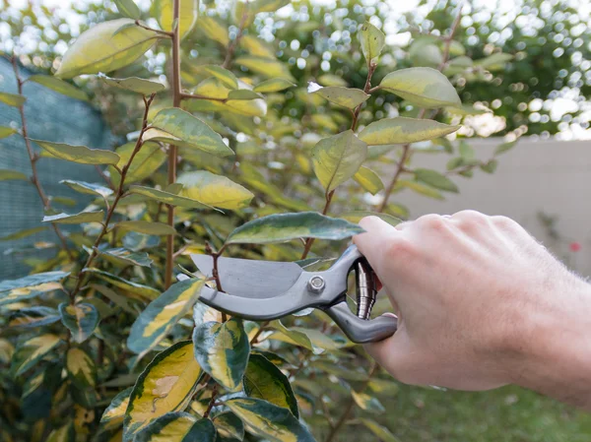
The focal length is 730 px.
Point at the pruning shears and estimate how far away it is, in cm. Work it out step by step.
Position in the image: (297, 292)
Edges: (197, 267), (396, 320)
Apparent span = √((396 - 197)² + (320 - 267)²) = 206 px
True span ≈ 11.7 cm
Depth = focal length · true span / apparent span = 730 · 11.7 / 206 = 41.5 cm
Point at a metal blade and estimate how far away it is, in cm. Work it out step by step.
Position in the image: (250, 276)
Edges: (197, 267), (295, 282)
Apparent span = √((295 - 197)² + (282 - 267)²) = 99 px
True span ≈ 5.6 cm
Depth = focal length · true span / apparent span = 730 · 5.6 / 99 = 41.3 cm
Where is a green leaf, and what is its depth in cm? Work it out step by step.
Position in the image: (293, 228)
Edges: (229, 234), (361, 227)
Apparent span = √((361 - 229)² + (234 - 227)²) = 132 px
True span ≈ 6.6 cm
Depth = focal length · true span / apparent span = 730 · 6.6 / 132 = 36.5 cm
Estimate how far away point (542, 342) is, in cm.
37.5
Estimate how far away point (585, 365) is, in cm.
37.5
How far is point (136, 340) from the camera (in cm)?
33.8
